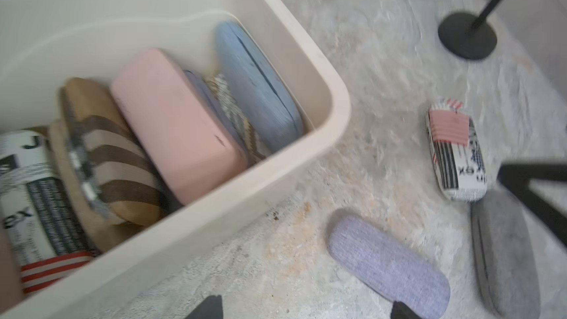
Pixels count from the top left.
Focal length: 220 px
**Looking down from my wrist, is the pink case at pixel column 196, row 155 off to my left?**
yep

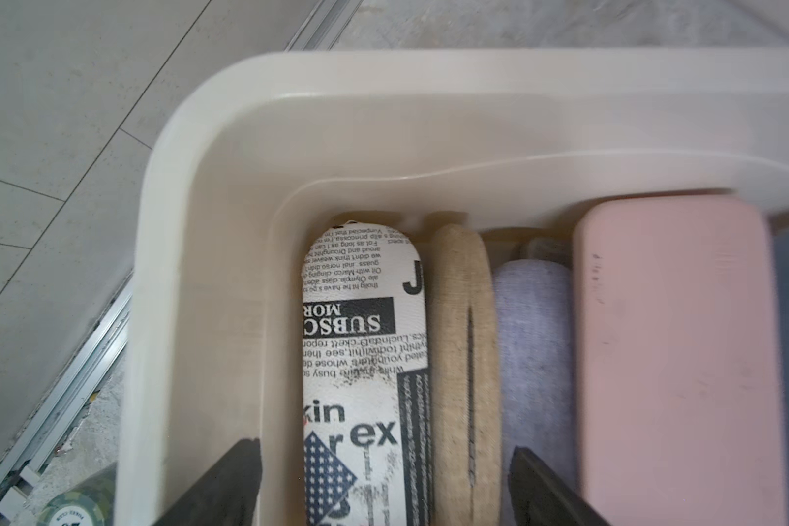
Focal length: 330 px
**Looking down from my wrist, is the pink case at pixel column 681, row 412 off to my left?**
nope

